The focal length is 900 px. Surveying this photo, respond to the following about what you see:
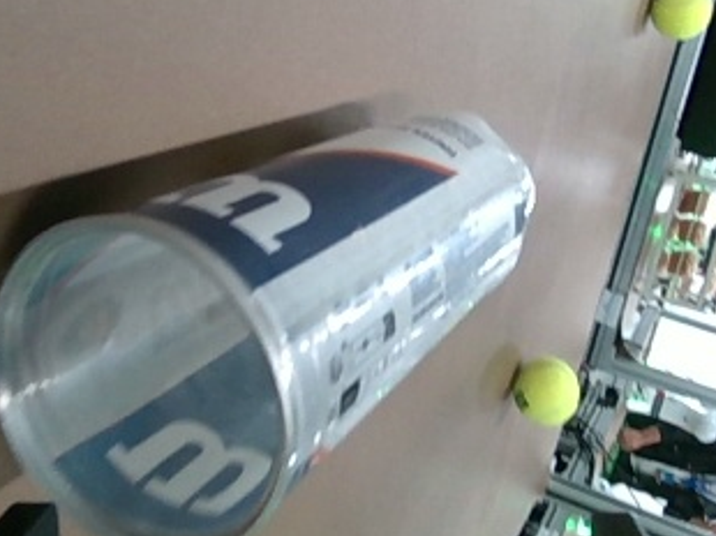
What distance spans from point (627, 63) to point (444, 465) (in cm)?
50.9

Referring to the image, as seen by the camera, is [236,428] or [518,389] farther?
[518,389]

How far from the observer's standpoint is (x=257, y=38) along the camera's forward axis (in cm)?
25.8

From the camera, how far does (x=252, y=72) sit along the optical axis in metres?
0.263

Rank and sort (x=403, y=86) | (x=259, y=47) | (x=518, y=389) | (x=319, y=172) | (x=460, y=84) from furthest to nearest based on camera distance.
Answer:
(x=518, y=389)
(x=460, y=84)
(x=403, y=86)
(x=259, y=47)
(x=319, y=172)

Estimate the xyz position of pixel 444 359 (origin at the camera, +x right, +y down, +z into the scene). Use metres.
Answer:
(0.058, 0.060, 0.596)

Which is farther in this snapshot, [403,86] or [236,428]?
[403,86]

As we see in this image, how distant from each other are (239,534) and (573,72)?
58.7cm

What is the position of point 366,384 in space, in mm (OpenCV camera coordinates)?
(2, 28, 218)

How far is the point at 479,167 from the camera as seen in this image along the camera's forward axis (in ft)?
0.988

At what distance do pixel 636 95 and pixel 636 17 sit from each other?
0.191 m

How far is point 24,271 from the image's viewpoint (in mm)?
193

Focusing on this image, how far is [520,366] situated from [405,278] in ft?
2.306

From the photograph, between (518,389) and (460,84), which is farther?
(518,389)

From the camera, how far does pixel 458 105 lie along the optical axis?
0.455 metres

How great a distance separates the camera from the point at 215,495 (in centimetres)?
20.5

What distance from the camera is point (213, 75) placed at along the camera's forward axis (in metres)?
0.244

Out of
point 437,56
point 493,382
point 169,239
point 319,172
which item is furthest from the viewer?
point 493,382

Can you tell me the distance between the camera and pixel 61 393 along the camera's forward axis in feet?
0.690

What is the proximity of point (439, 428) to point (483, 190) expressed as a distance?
1.249 ft

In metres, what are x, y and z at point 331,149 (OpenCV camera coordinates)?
(-0.008, -0.036, 0.265)

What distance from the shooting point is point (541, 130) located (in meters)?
0.657

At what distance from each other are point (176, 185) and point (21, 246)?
0.056 metres
